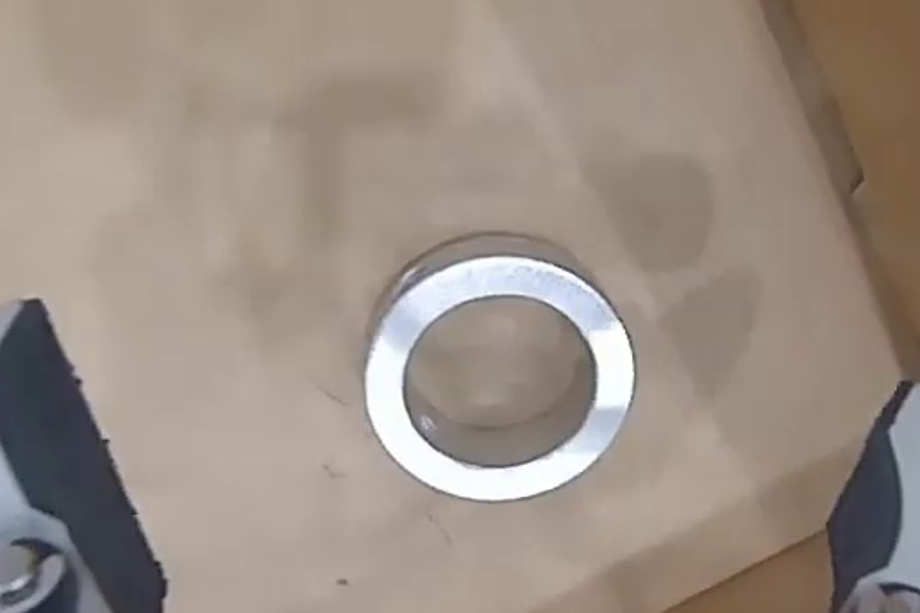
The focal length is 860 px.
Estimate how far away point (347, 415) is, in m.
0.173
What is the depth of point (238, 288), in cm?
16.2
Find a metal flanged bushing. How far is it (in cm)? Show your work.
Location: (508, 458)
Edges: (365, 368), (635, 368)
Apparent size = 635 - 365 = 270 px
Real size ≈ 5.0 cm
Depth = focal length · real size / apparent size = 860 · 5.0 / 270 = 15.9 cm
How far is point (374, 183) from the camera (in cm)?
15.5
